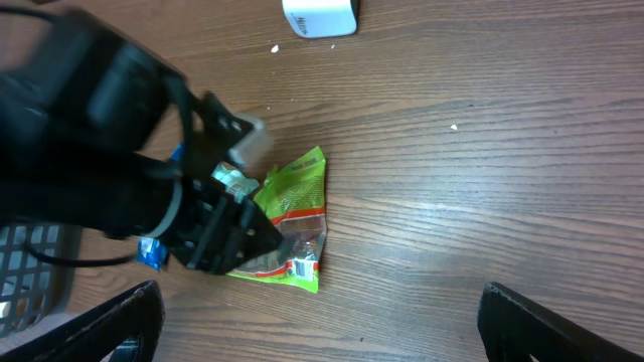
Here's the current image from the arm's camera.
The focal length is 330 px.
pixel <610, 222> z-depth:
12.0 inches
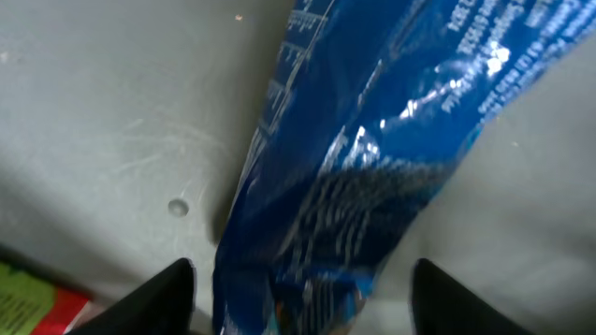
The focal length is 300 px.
pixel <83, 72> z-depth:
3.5 inches
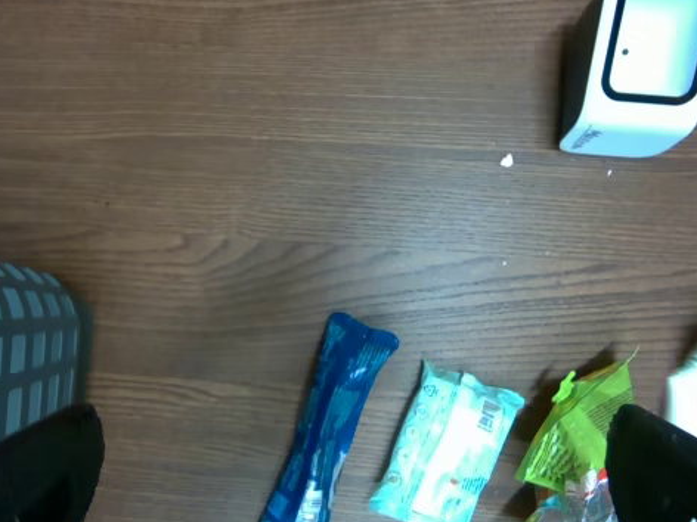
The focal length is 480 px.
pixel <536, 348> z-depth:
16.0 inches
